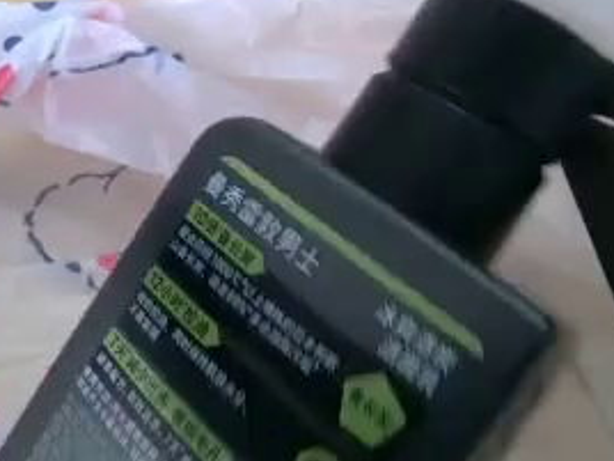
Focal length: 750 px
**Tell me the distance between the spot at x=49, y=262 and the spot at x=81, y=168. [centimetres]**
Roughly 2.6 cm in a straight line.

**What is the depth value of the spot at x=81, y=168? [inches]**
That's 7.6 in.

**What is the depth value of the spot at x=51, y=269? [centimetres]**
Its depth is about 19.3 cm.

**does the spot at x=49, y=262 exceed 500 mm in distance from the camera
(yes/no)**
No

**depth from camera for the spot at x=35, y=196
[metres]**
Somewhere near 0.192 m.

